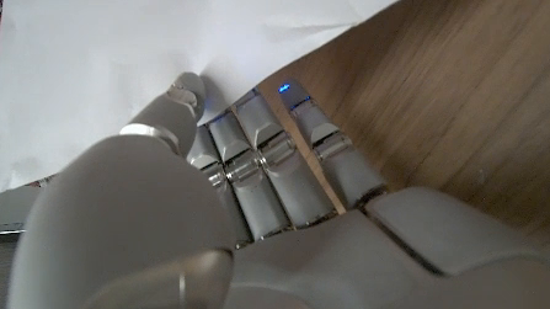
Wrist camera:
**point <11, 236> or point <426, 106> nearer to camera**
point <426, 106>

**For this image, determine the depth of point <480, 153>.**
about 5.5 in

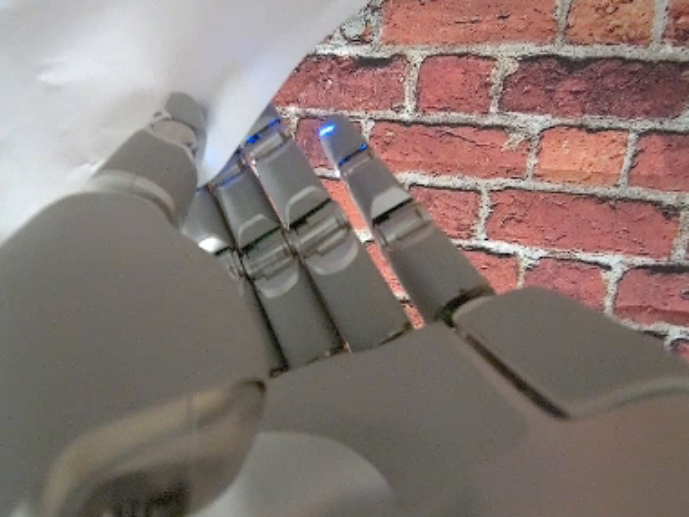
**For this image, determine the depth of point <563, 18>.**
about 19.8 in

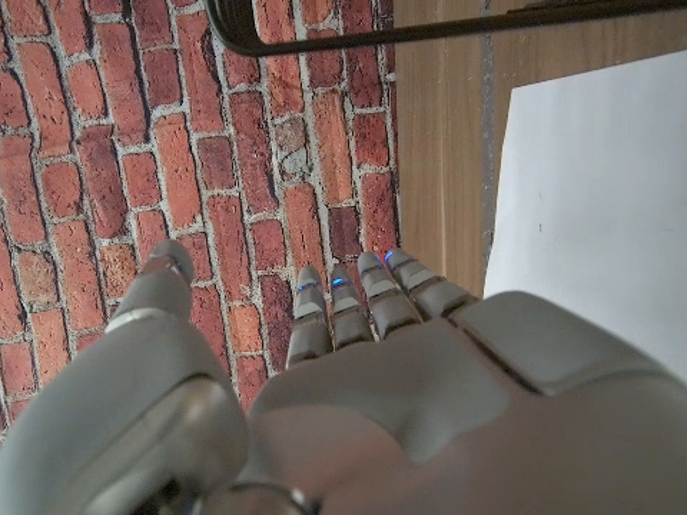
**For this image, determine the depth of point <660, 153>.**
about 7.4 in

